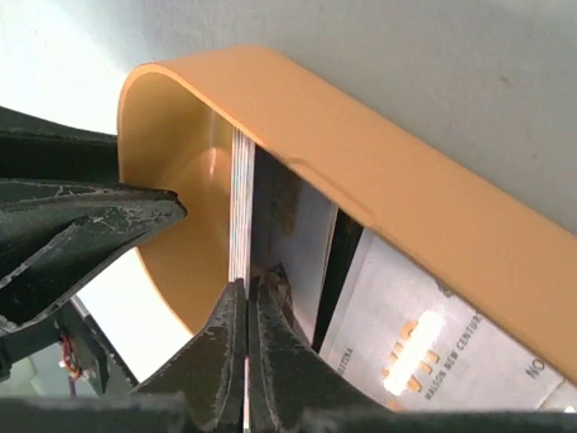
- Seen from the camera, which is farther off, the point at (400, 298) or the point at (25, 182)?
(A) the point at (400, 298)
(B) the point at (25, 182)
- B
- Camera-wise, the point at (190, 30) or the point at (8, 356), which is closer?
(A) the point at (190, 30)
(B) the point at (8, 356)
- A
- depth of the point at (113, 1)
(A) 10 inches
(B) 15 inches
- A
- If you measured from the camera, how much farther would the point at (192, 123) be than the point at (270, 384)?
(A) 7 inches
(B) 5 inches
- B
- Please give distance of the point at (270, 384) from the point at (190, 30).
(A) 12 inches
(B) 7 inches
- B
